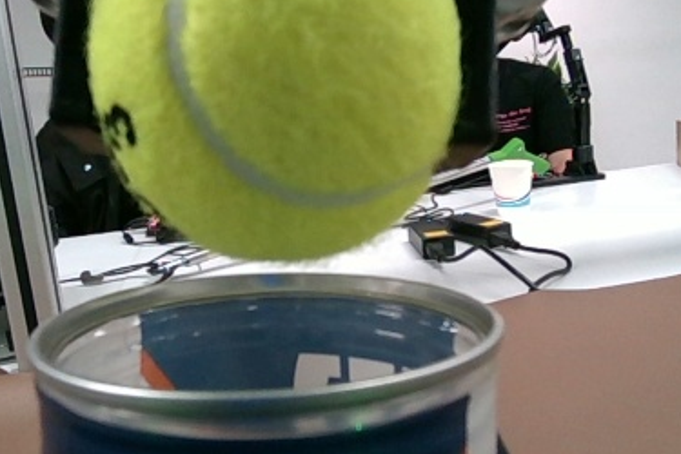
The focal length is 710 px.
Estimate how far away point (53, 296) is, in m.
0.622
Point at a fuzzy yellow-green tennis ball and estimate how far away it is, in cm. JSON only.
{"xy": [276, 26], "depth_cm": 10.8}
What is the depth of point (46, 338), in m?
0.122
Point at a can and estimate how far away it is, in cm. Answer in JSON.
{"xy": [267, 444], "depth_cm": 9.0}
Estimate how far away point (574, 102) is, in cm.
145.9
